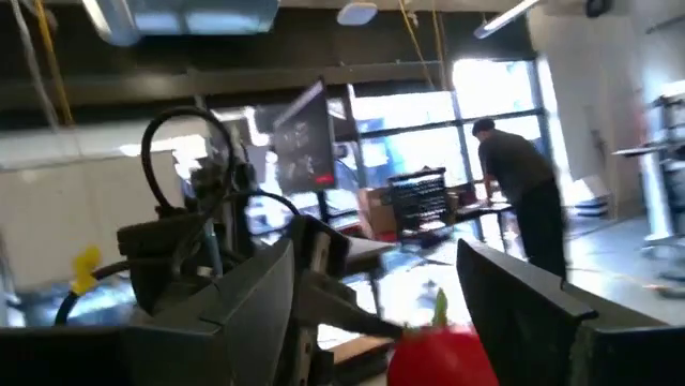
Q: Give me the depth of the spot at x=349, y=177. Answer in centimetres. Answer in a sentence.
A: The estimated depth of the spot at x=349, y=177 from the camera is 407.4 cm.
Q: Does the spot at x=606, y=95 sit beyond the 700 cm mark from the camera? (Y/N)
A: N.
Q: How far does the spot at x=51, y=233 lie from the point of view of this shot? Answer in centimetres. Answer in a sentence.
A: Along the camera's viewing axis, the spot at x=51, y=233 is 262.5 cm out.
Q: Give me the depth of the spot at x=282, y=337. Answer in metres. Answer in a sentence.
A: The spot at x=282, y=337 sits 0.091 m from the camera.
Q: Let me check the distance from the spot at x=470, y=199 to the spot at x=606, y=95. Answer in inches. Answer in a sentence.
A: Between the spot at x=470, y=199 and the spot at x=606, y=95, the distance is 140.3 in.
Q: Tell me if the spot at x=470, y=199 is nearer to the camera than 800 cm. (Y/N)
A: Y.
